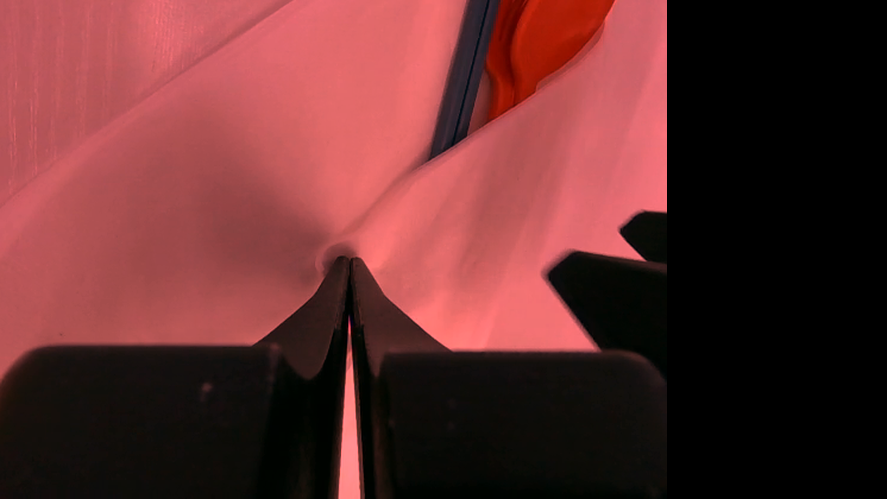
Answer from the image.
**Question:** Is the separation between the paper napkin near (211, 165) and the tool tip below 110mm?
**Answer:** Yes

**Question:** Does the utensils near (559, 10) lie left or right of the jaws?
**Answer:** Right

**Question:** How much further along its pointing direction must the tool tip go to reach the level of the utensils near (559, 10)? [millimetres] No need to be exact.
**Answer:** 64mm

